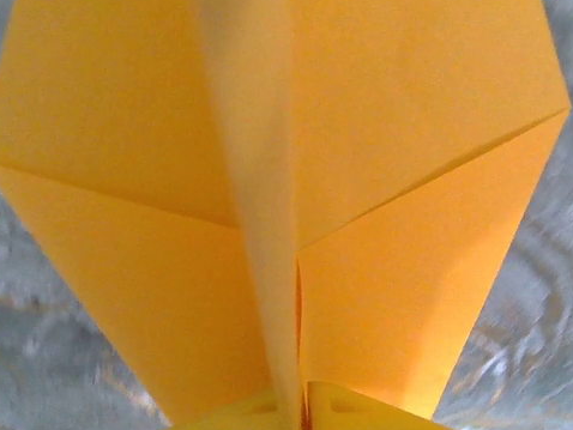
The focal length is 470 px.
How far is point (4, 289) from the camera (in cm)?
10.1
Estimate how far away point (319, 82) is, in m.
0.075
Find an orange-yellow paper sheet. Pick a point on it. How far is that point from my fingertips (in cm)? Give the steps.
Where the fingertips would meet: pixel (302, 408), depth ≈ 9.3 cm
Orange-yellow paper sheet: pixel (227, 126), depth ≈ 7.5 cm
Ahead = object depth - fingertip depth = 7.5 - 9.3 = -1.8 cm
Right of the fingertips ≈ -1.2 cm
Down from the fingertips ≈ -5.2 cm
Total distance = sqrt(ahead^2 + right^2 + down^2) = sqrt((-1.8)^2 + (-1.2)^2 + (-5.2)^2) = 5.6 cm
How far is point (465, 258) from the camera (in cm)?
8.7
